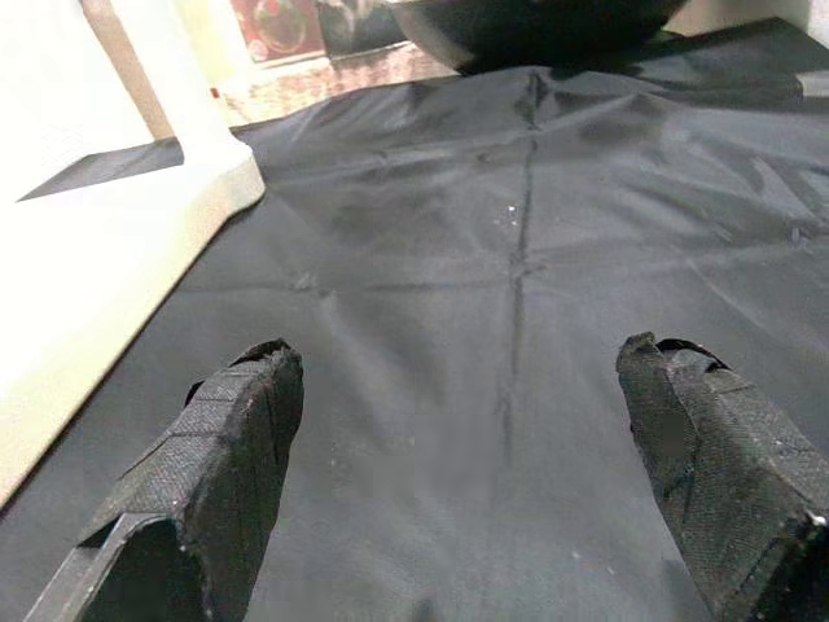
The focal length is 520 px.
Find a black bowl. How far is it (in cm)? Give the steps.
Pixel: (473, 35)
Endpoints: (408, 36), (649, 36)
Apparent span = 649 - 408 = 241 px
True span: about 23.8 cm
Depth = focal length * true span / apparent span = 520 * 23.8 / 241 = 51.4 cm
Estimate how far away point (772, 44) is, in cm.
39.1
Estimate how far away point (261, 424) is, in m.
0.082
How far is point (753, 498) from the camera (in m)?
0.065
